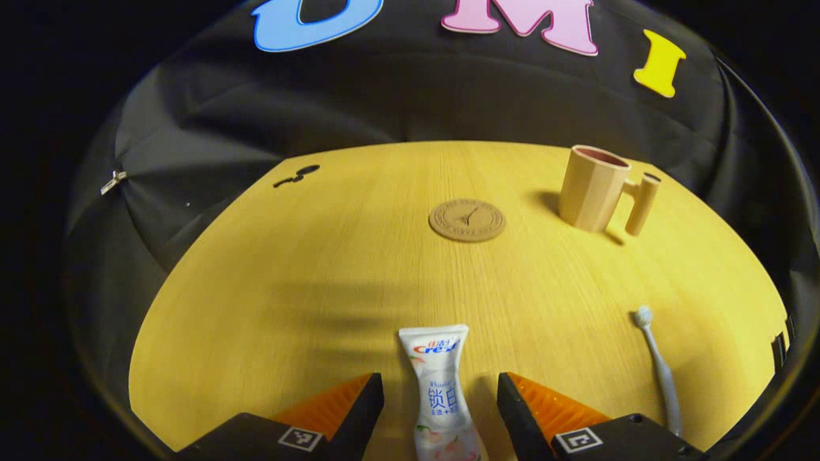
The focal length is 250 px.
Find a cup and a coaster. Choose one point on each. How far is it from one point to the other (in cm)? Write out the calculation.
Cup: pixel (595, 189), depth ~ 23.8 cm
Coaster: pixel (467, 220), depth ~ 30.0 cm
Difference across the image ~ 14.7 cm
Depth difference = 30.0 - 23.8 = 6.2 cm
Total distance = sqrt(difference across the image**2 + depth difference**2) = sqrt(14.7**2 + 6.2**2) = 16.0 cm
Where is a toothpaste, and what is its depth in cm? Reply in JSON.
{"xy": [445, 423], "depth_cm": 11.5}
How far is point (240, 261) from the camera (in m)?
0.25
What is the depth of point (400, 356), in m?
0.17
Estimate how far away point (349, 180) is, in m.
0.41
